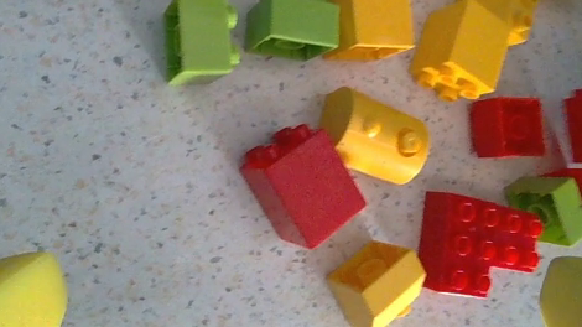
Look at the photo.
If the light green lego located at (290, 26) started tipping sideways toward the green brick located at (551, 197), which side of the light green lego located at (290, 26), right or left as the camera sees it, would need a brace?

right

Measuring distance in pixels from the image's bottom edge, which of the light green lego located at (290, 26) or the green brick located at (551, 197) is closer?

the green brick

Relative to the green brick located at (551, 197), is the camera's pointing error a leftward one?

yes

